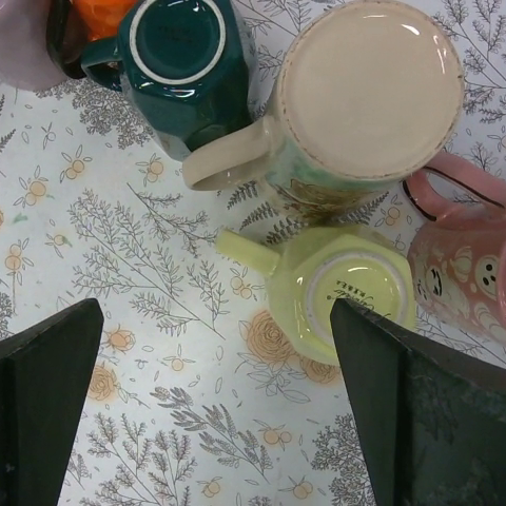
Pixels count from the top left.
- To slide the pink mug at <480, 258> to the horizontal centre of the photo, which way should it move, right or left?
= left
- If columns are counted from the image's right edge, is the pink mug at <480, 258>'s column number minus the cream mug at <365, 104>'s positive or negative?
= negative
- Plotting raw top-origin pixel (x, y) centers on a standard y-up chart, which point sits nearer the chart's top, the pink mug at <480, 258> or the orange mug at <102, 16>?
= the pink mug
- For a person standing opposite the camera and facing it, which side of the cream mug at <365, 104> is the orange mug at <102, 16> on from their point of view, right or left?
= right
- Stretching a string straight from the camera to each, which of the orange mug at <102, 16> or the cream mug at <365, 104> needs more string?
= the orange mug
